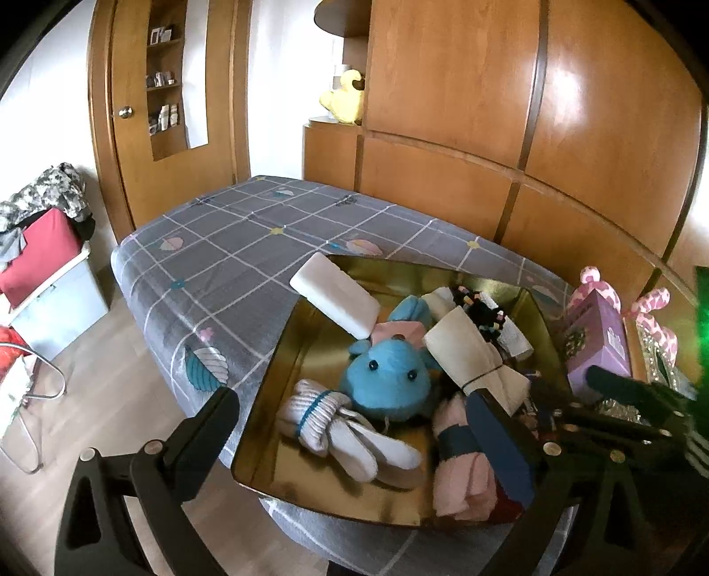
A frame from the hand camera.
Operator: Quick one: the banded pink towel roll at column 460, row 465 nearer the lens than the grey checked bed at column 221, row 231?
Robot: Yes
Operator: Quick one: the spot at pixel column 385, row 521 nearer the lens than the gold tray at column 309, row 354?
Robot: Yes
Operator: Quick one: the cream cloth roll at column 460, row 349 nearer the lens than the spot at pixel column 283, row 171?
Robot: Yes
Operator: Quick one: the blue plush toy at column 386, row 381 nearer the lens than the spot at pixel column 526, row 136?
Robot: Yes
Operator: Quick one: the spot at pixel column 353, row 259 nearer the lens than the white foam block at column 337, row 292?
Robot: No
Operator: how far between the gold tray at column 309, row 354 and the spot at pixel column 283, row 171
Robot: 158 cm
